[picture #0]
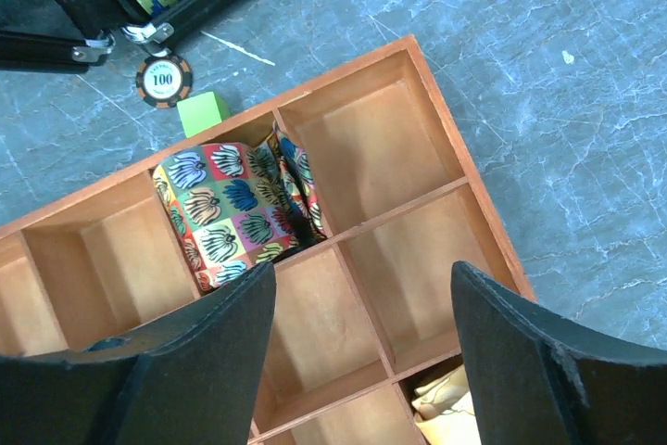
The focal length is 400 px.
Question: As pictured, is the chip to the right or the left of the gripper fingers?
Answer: left

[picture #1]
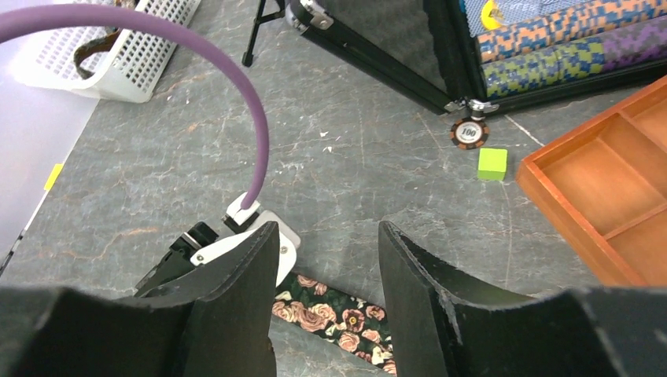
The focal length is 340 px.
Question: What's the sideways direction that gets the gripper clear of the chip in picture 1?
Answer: left

